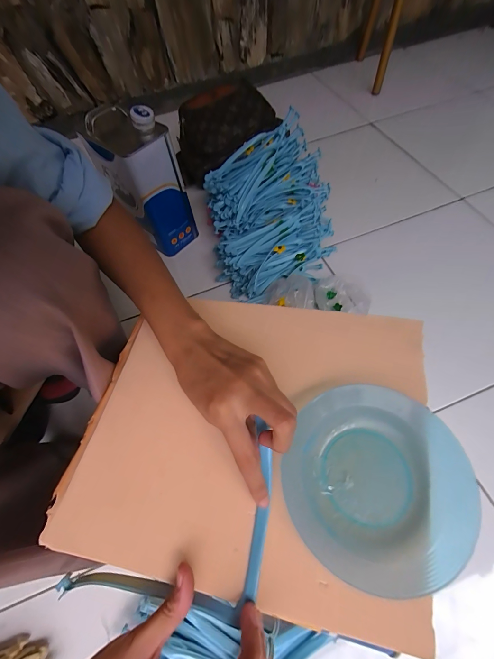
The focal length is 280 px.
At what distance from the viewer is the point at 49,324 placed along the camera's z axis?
0.617 feet

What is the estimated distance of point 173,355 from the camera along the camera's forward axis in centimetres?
25.2

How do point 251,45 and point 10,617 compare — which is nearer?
point 10,617

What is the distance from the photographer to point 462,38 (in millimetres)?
1013

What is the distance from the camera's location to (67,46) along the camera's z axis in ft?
2.480

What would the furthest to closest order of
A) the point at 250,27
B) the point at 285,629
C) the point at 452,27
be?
the point at 452,27 → the point at 250,27 → the point at 285,629

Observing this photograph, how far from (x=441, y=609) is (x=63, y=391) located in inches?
28.53

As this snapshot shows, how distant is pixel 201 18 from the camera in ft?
2.624

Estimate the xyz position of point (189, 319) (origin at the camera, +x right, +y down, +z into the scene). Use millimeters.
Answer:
(-53, -9, 259)

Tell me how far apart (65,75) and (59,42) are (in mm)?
66

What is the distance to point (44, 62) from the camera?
0.762 meters

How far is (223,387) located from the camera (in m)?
0.210

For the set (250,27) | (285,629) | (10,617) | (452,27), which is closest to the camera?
(285,629)

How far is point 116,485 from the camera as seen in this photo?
23.4cm

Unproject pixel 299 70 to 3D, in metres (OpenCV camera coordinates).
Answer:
(0.183, -0.895, 0.974)

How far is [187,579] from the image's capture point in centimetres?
18.8

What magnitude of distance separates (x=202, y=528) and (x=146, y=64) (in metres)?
1.146

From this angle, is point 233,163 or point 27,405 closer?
point 27,405

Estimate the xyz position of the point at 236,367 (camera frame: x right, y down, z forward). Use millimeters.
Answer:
(-8, 30, 223)

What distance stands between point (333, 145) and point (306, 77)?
1.059 ft

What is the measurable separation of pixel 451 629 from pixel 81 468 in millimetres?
602

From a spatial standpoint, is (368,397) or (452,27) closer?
(368,397)

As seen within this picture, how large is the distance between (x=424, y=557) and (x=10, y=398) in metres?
0.503
